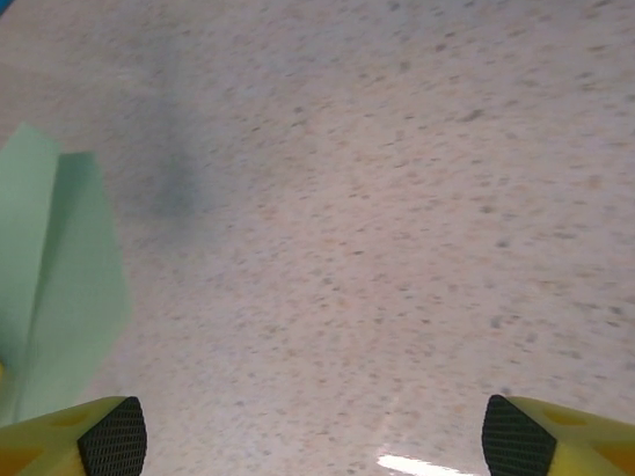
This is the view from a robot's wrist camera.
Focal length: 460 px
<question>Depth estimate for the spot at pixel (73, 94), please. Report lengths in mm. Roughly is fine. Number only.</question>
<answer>468</answer>
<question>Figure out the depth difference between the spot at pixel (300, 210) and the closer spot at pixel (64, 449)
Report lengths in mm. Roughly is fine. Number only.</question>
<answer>216</answer>
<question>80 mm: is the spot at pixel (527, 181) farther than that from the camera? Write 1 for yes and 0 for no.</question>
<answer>1</answer>
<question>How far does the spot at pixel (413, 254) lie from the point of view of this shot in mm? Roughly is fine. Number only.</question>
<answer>235</answer>
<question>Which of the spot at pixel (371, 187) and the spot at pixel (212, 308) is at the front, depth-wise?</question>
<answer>spot at pixel (371, 187)</answer>
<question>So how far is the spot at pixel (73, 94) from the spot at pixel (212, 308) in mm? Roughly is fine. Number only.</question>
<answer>298</answer>
